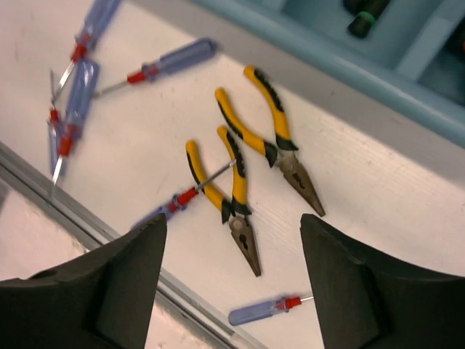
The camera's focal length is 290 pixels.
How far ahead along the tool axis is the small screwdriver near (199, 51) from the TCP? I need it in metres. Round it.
0.21

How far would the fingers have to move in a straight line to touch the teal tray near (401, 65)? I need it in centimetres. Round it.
18

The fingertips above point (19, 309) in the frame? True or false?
True

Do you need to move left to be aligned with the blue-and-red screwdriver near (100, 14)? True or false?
True

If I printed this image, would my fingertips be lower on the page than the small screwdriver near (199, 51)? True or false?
True

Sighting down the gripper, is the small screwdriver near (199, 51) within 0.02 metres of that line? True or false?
False

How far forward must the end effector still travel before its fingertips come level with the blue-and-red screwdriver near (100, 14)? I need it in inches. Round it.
11

